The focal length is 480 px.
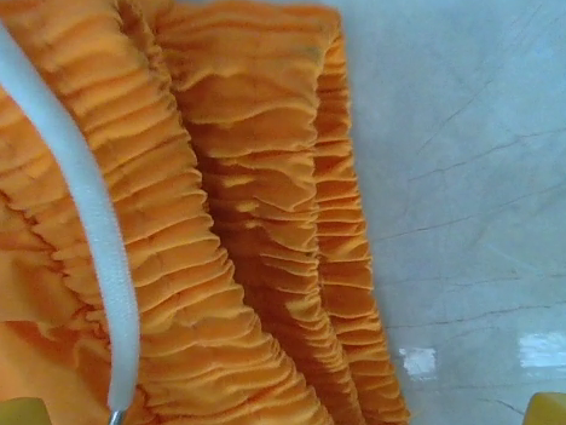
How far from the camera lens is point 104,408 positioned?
0.336 ft

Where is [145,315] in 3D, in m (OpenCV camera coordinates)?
(-0.027, 0.020, 0.092)

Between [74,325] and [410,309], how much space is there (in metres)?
0.086

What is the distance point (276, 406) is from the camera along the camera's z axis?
0.097 m

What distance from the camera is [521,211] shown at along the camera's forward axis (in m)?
0.116

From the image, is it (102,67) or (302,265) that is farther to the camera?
(302,265)

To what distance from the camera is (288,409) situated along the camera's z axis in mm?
97

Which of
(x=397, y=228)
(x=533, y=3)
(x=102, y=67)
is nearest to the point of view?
(x=102, y=67)

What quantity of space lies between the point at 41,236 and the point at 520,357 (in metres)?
0.121

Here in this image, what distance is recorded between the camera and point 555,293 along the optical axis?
119 mm

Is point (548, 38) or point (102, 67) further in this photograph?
point (548, 38)

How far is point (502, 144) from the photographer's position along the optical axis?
113 millimetres

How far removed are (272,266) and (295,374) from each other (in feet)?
0.080

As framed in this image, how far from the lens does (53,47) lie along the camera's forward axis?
81mm

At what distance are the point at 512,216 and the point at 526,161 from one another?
1.3cm

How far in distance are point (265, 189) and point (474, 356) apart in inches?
2.99

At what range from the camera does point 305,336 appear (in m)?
0.111

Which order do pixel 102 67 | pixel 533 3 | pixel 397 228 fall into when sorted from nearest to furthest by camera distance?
1. pixel 102 67
2. pixel 533 3
3. pixel 397 228

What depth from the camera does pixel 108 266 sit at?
3.39 inches

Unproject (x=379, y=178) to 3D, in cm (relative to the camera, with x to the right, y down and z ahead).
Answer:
(2.5, -0.8, 12.2)

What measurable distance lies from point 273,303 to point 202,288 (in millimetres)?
24

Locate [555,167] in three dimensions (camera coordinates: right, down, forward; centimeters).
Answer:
(6.3, -1.0, 11.1)
